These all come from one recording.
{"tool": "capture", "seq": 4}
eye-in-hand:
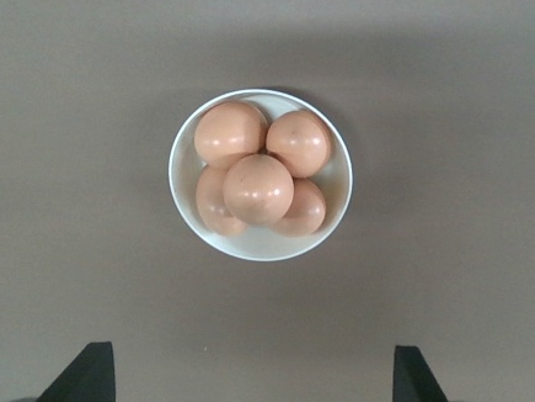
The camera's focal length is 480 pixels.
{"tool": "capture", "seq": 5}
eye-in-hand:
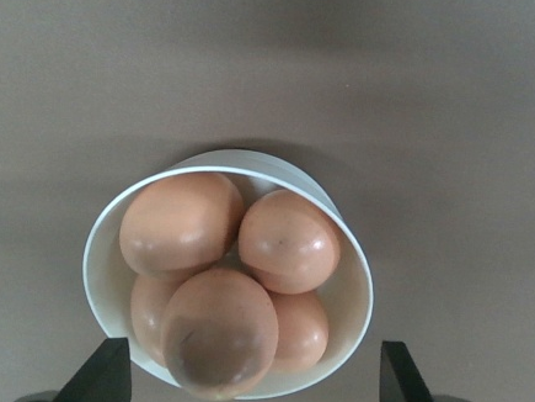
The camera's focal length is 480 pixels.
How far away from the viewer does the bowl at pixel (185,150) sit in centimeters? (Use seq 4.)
It's roughly 31.8 cm from the lens.
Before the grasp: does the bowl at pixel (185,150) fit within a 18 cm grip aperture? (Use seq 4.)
yep
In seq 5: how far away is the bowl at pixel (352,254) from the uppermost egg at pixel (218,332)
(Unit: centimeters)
The distance is about 6.2 cm.
